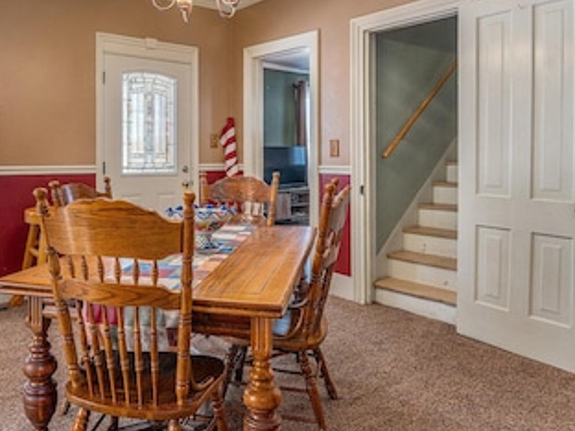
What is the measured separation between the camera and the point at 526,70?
3.07 metres

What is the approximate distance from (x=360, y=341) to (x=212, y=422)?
1.62 meters

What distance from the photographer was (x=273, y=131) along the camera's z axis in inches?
313

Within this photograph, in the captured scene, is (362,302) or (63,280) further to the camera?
(362,302)

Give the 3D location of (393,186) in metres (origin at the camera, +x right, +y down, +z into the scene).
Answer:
(0.84, -0.26, 4.40)

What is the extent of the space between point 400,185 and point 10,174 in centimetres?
321

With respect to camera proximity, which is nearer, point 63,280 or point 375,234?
point 63,280

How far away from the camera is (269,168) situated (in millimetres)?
7942

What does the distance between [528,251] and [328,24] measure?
2.28 metres

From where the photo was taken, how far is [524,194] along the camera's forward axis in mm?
3154

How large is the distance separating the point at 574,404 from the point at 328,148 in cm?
237

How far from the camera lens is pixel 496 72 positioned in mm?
3201

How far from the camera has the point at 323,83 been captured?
4253 mm

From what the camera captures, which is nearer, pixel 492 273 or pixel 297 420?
pixel 297 420

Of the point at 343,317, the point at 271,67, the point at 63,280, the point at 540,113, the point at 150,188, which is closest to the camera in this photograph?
the point at 63,280

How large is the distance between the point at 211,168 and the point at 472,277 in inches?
102

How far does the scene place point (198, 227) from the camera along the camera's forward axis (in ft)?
7.88

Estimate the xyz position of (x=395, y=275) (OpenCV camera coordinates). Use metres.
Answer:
(0.84, 0.46, 4.38)

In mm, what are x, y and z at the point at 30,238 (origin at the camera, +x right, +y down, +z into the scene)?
(-1964, 173, 3617)

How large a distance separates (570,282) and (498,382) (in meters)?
0.67

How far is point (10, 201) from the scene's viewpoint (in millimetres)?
3686

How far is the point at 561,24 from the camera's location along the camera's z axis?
2902mm

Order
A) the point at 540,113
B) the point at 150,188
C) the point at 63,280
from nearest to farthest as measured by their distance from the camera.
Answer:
1. the point at 63,280
2. the point at 540,113
3. the point at 150,188
